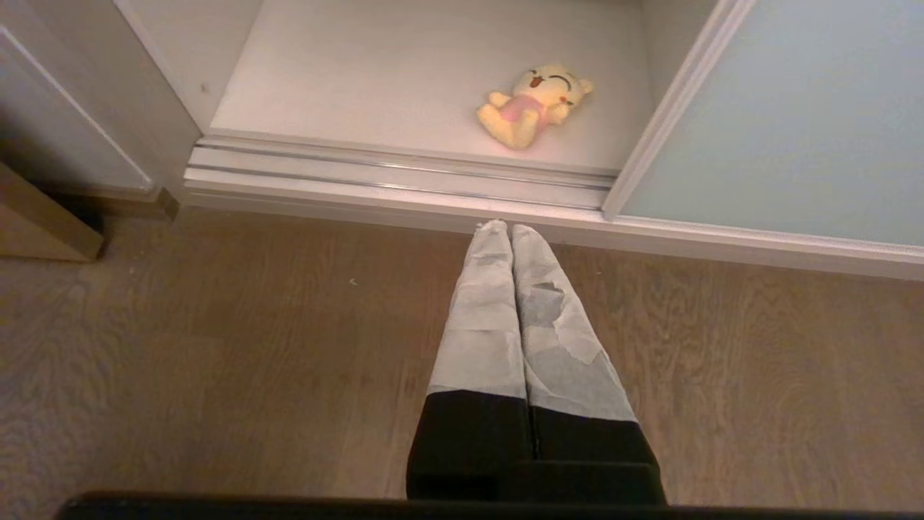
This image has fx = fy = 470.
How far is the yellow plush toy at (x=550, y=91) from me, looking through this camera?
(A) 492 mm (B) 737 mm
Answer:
B
